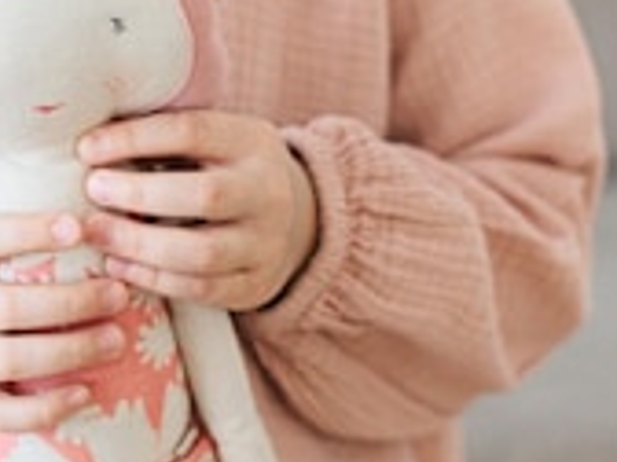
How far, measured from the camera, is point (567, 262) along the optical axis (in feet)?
3.64

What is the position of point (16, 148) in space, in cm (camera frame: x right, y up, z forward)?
(-9, 3, 92)

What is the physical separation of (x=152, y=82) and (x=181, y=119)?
22 millimetres

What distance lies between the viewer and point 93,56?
2.93ft

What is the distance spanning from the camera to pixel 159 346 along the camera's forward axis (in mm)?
947

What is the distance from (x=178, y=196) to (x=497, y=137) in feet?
0.74

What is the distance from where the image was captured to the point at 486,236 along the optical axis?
1074 millimetres

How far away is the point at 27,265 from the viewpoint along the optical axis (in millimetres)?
922

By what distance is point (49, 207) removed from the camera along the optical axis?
36.1 inches

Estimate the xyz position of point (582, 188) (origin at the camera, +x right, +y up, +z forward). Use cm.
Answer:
(10, 2, 113)

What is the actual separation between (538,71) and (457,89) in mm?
31

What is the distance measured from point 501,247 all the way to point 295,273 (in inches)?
4.6

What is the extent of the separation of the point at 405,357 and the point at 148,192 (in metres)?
0.18

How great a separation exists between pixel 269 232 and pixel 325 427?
14 cm

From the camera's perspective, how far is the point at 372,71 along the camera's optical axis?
3.57 ft

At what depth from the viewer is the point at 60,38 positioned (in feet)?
2.91

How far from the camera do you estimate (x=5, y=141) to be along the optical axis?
0.91 meters

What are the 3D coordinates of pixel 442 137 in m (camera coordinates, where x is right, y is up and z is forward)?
(0.05, 0.04, 1.12)
